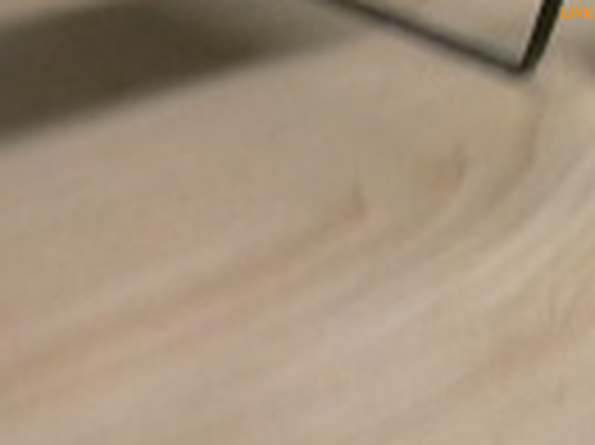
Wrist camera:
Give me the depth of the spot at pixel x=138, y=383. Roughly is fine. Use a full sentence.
The z-distance from the camera to the spot at pixel x=138, y=383 is 9 inches.
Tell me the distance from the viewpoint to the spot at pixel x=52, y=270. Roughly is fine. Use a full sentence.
Along the camera's viewing axis, the spot at pixel x=52, y=270 is 10 inches out.
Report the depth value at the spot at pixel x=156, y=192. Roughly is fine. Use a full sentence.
From where the picture was taken, the spot at pixel x=156, y=192 is about 12 inches away.
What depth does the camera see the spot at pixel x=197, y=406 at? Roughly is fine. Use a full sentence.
The camera sees the spot at pixel x=197, y=406 at a depth of 9 inches.
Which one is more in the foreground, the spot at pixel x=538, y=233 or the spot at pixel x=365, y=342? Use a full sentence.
Weighing the spot at pixel x=538, y=233 against the spot at pixel x=365, y=342 for camera distance, the nearer is the spot at pixel x=365, y=342.
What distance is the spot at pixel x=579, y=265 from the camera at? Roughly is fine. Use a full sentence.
Looking through the camera, the spot at pixel x=579, y=265 is about 12 inches away.
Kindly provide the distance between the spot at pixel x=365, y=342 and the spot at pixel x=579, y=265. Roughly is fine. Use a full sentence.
The direct distance between the spot at pixel x=365, y=342 and the spot at pixel x=579, y=265 works out to 3 inches.
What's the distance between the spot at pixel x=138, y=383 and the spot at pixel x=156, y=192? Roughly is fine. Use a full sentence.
The spot at pixel x=138, y=383 and the spot at pixel x=156, y=192 sit about 4 inches from each other.
